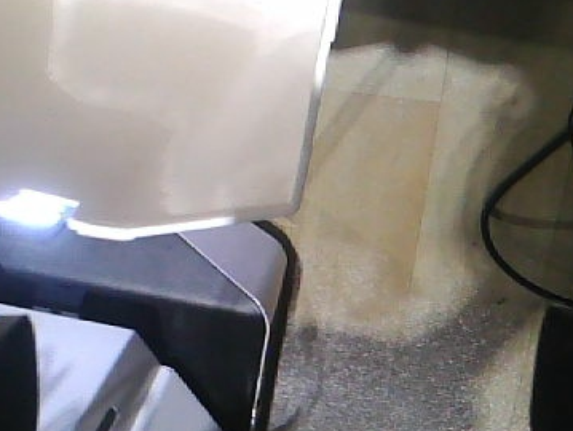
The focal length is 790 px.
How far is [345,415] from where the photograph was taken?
913 mm

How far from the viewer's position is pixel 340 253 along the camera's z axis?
32.57 inches

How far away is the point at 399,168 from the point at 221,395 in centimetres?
27.9

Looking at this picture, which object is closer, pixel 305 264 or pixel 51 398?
pixel 51 398

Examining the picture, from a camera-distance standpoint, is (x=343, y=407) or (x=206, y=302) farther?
(x=343, y=407)

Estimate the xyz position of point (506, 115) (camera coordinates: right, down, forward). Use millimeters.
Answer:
(206, -93, 734)

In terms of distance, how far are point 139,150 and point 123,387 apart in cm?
33.2

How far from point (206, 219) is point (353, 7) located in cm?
51.3

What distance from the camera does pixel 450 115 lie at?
74.1 cm

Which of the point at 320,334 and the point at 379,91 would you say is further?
the point at 320,334

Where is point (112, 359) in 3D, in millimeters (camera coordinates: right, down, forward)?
(-129, 107, 596)

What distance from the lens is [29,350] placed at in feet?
0.379

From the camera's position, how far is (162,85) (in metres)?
0.367

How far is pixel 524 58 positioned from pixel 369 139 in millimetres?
161

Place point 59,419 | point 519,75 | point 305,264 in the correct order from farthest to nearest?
point 305,264
point 519,75
point 59,419

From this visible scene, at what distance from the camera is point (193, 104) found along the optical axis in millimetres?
345

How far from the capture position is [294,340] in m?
0.883

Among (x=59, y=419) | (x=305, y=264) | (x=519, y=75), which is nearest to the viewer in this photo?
(x=59, y=419)

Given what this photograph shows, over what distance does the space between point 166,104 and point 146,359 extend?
31.6 centimetres

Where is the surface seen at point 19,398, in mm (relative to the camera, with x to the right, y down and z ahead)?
(-37, 25, 111)

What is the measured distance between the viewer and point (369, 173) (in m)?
0.781

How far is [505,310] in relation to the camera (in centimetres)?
81.9

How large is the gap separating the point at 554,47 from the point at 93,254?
17.35 inches
